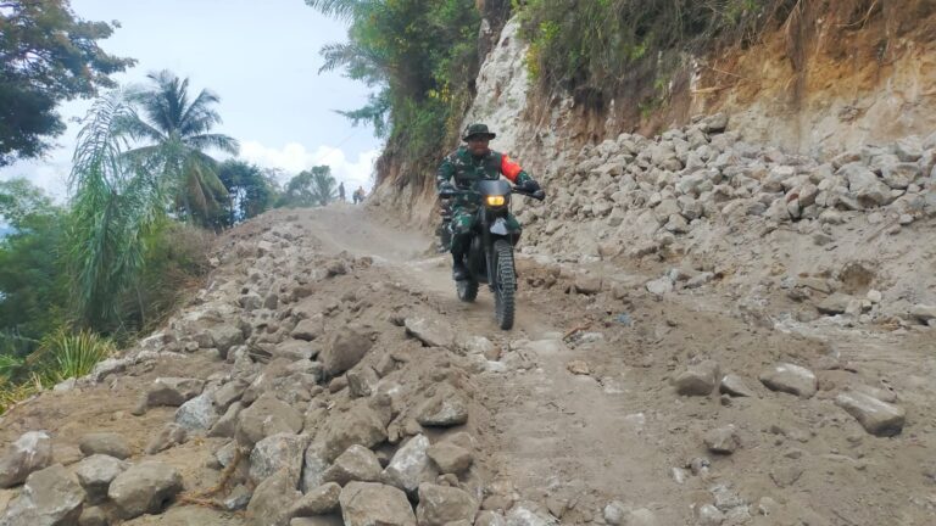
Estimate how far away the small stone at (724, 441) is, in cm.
275.0
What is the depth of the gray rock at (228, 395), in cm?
446.5
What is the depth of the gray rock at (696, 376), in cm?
331.1
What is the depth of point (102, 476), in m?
3.27
